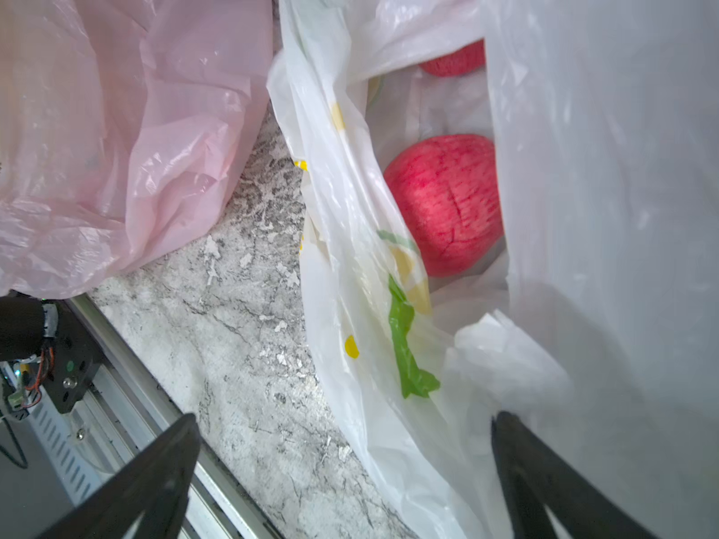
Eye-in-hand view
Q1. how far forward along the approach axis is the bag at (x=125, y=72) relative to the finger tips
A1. 10.5 inches

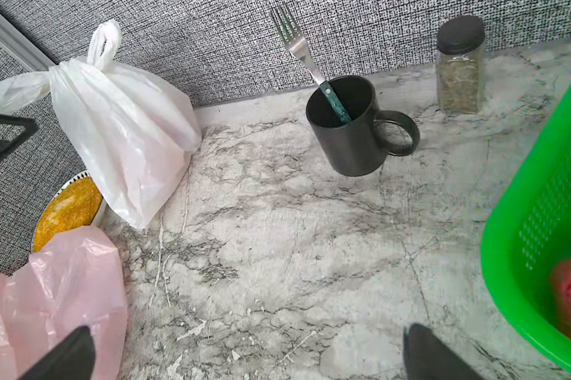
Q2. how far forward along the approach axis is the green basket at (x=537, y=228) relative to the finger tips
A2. 5.8 inches

